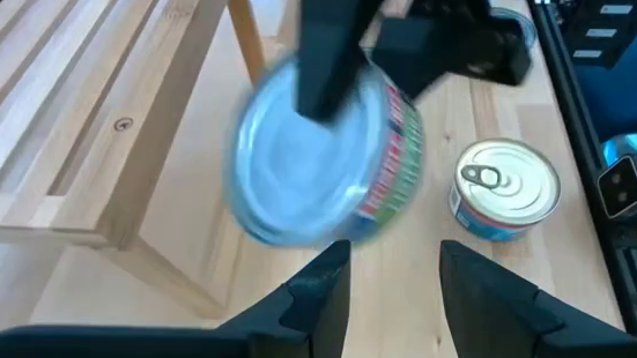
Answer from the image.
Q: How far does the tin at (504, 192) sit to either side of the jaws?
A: 114 mm right
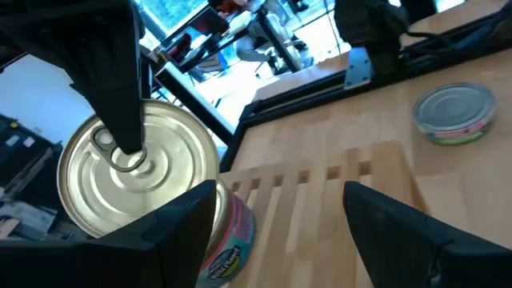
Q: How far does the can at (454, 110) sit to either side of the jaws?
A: 241 mm right
